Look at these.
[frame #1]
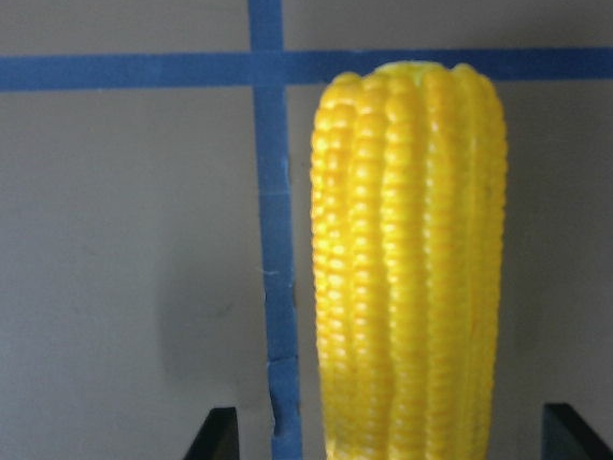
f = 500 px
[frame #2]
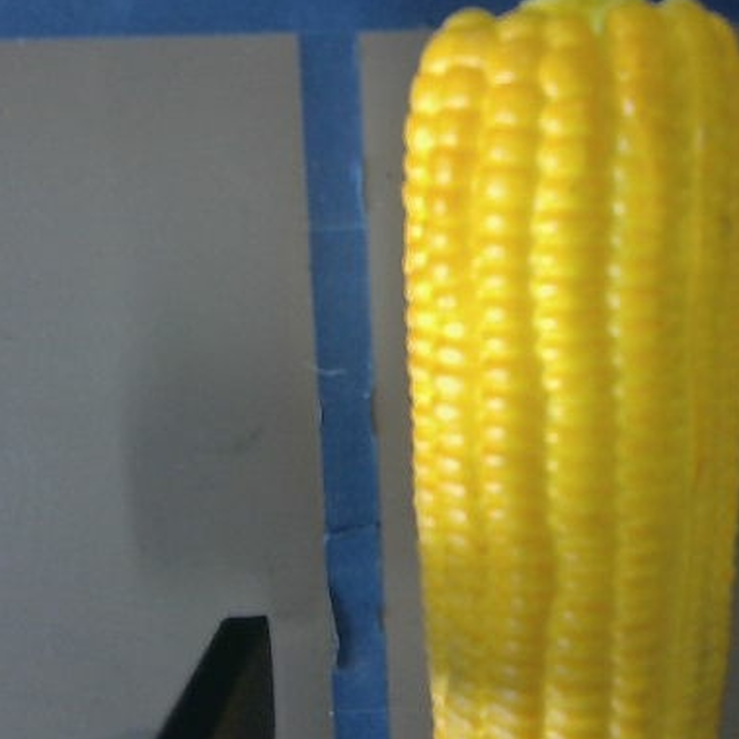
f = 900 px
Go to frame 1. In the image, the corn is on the right.
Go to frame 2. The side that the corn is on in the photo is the right.
